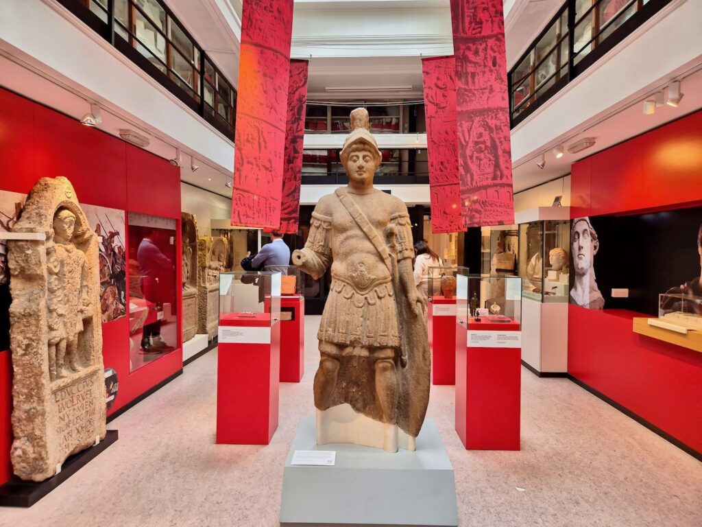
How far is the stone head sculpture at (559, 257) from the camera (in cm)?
612.5
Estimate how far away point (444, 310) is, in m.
5.70
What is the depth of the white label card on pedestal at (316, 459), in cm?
260.2
